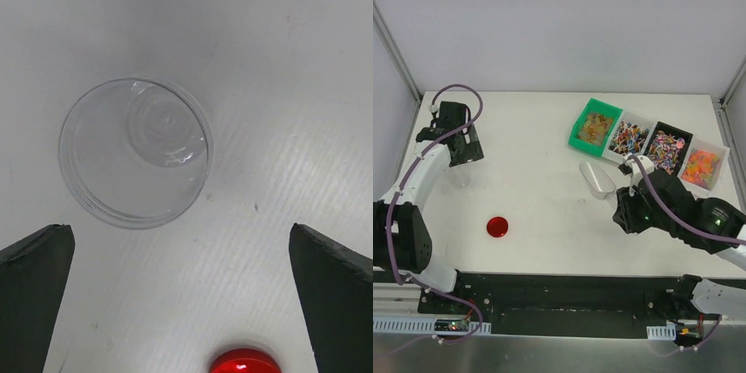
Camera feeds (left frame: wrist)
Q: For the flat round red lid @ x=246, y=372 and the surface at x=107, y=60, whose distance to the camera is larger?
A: the flat round red lid @ x=246, y=372
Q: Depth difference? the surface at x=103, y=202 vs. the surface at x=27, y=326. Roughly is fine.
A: 174 millimeters
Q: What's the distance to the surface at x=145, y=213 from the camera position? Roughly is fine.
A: 281 millimeters
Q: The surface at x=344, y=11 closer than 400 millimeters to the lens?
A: yes
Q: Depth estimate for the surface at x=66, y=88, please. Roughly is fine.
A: 264 millimeters
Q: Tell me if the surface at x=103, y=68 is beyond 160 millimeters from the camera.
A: yes
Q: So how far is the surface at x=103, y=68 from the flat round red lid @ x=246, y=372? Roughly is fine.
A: 253 millimeters
